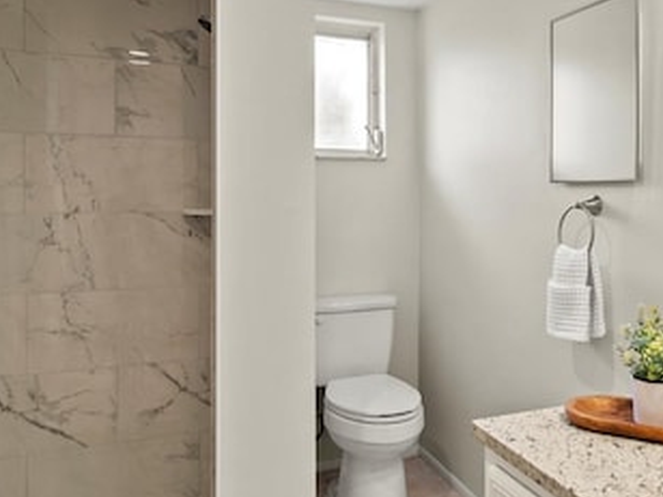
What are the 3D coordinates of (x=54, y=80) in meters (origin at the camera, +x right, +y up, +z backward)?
(-1.09, 0.69, -2.81)

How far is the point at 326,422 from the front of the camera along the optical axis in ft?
9.05

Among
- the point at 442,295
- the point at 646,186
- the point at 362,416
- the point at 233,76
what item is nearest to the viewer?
the point at 646,186

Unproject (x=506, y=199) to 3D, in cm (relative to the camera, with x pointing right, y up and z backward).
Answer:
(69, 19, -247)

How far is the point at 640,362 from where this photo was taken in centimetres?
135

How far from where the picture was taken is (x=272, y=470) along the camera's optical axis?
2198 mm

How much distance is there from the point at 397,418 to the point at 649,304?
46.3 inches

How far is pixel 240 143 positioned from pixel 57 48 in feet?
3.94

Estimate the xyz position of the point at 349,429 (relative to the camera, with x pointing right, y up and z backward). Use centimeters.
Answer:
(9, -69, -263)

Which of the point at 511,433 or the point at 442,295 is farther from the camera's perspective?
the point at 442,295

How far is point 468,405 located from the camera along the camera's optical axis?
2.88 m

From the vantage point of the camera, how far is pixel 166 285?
3.00 m

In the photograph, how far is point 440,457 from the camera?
318 cm

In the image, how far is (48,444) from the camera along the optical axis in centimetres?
293

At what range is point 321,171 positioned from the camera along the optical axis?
3214 millimetres

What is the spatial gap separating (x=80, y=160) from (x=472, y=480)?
2112 millimetres

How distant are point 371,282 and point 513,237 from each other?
1.02 meters

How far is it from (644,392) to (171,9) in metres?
2.48

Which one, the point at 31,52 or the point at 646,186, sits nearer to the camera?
the point at 646,186

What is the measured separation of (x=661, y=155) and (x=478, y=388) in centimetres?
144

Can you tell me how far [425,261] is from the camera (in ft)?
10.8

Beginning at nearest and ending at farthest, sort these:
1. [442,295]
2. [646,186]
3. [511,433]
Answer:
[511,433]
[646,186]
[442,295]
